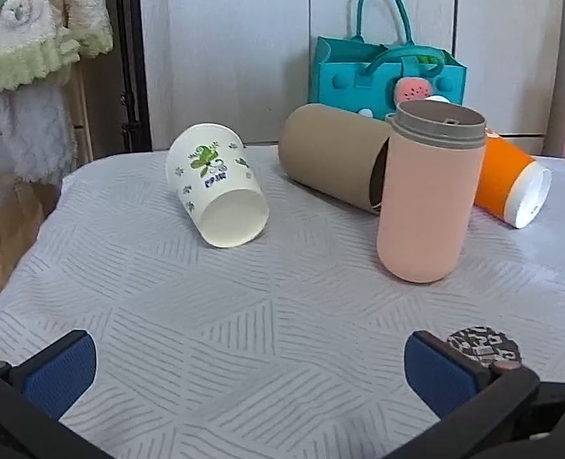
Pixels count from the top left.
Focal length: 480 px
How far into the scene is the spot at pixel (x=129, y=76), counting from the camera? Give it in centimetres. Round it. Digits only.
99
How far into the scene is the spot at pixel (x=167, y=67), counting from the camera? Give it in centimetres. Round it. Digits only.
94
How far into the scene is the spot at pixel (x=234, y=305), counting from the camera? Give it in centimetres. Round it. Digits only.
30
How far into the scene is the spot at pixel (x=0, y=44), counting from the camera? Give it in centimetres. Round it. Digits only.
57
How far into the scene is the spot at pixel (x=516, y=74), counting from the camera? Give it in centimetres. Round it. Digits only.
109
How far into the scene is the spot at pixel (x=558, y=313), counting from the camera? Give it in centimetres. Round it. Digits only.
29
